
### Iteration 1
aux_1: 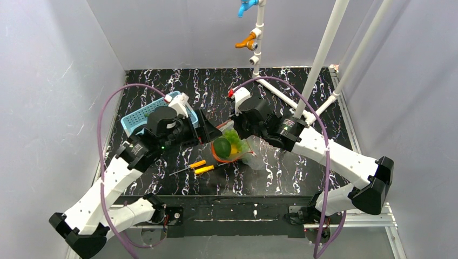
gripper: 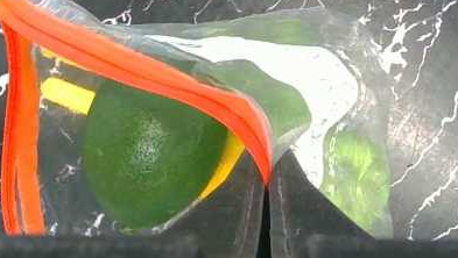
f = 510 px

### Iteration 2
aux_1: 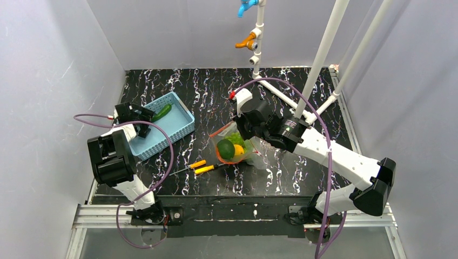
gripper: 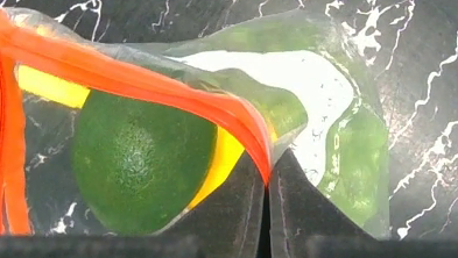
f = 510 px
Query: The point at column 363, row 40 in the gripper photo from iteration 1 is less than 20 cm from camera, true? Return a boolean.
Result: False

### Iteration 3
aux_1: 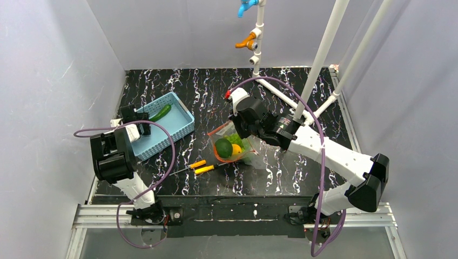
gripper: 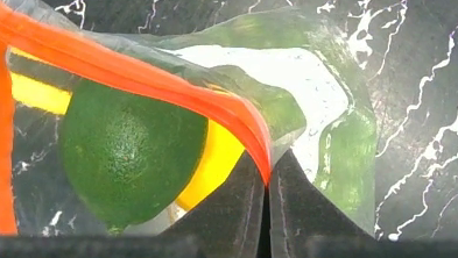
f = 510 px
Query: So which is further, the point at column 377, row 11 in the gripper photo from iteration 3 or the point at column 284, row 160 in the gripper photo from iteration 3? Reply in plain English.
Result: The point at column 377, row 11 in the gripper photo from iteration 3 is farther.
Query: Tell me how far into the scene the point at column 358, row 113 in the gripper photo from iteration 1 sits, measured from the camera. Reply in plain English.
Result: I'd estimate 36.7 cm.
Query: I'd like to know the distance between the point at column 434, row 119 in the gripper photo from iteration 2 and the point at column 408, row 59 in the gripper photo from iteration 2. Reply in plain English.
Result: Best guess: 4.9 cm.
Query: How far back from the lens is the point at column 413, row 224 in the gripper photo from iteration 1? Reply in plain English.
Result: I'd estimate 37.2 cm.
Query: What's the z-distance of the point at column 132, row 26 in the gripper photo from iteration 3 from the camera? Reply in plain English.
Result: Looks like 37.5 cm.
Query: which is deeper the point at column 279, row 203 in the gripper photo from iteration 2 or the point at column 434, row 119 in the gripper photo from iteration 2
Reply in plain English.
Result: The more distant is the point at column 434, row 119 in the gripper photo from iteration 2.
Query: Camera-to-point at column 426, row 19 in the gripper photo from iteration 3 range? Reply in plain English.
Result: Roughly 36.4 cm.
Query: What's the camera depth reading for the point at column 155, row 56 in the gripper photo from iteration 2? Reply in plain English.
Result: That's 36.6 cm.
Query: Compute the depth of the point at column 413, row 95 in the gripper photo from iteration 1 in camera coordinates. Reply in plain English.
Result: 37.0 cm, roughly.
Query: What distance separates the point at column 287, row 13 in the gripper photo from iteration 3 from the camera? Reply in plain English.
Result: Close to 36.9 cm.
